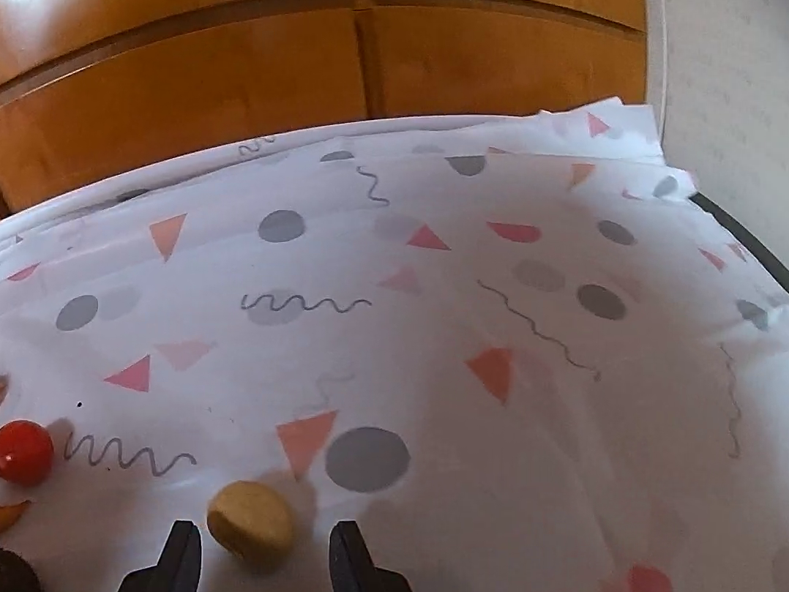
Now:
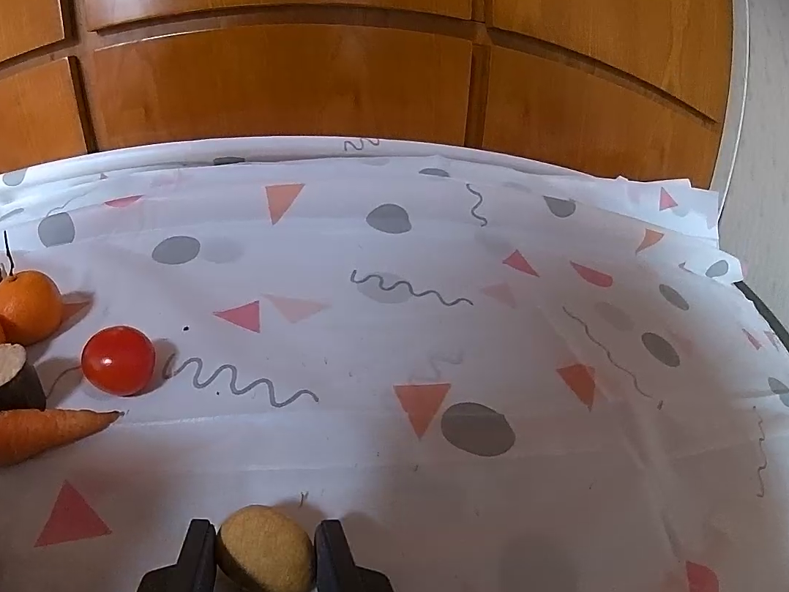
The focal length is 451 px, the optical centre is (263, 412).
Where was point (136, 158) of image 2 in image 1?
[44, 214]
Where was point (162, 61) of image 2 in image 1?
[45, 112]
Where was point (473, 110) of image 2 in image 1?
[369, 79]
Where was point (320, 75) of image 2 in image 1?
[201, 84]
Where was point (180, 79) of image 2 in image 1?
[66, 125]
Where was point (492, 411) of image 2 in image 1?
[385, 432]
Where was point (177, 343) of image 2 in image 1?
[73, 421]
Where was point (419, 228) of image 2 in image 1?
[314, 228]
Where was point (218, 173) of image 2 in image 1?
[116, 215]
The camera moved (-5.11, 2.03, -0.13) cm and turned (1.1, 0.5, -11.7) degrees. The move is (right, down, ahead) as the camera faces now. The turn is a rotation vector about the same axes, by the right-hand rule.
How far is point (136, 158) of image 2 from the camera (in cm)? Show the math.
Same point in image 1: (44, 214)
Lens distortion: too large to triangulate
Depth ≈ 36.9 cm
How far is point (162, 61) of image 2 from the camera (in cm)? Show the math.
Same point in image 1: (45, 112)
Lens distortion: too large to triangulate
Depth ≈ 32.1 cm
